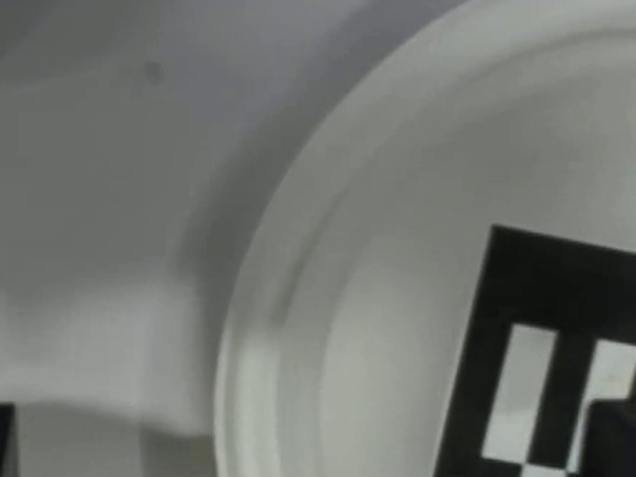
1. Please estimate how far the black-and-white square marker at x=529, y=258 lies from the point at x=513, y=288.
roughly 0.6 centimetres
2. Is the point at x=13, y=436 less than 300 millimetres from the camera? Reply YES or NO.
YES
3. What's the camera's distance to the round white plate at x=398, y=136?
Somewhere near 18.9 centimetres.
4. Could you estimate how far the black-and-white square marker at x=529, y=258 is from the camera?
That's 20.1 centimetres.
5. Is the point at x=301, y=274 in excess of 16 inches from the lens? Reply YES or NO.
NO
